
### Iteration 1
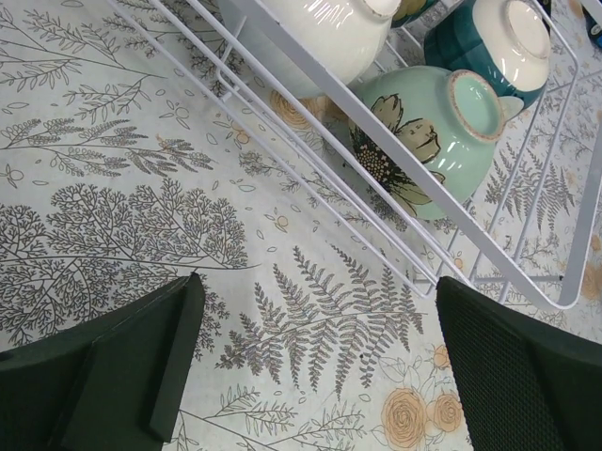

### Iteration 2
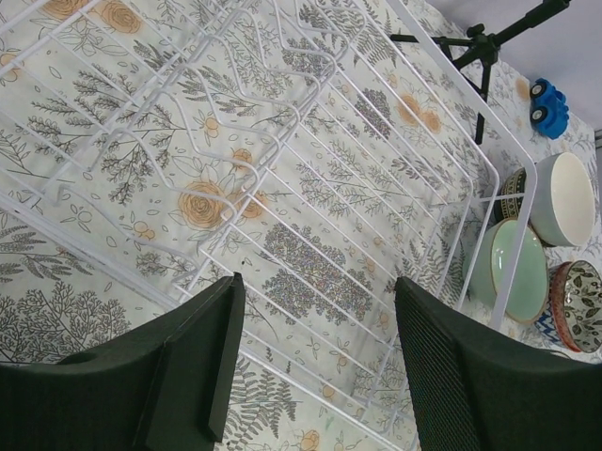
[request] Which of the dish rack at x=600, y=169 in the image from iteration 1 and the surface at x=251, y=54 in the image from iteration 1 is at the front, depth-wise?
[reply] surface at x=251, y=54 in the image from iteration 1
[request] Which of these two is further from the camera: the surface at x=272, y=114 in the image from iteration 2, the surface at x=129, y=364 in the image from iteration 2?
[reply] surface at x=272, y=114 in the image from iteration 2
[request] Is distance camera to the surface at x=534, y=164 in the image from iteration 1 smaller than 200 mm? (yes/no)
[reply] no
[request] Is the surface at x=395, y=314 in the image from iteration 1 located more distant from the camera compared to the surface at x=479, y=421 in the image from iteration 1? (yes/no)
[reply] yes
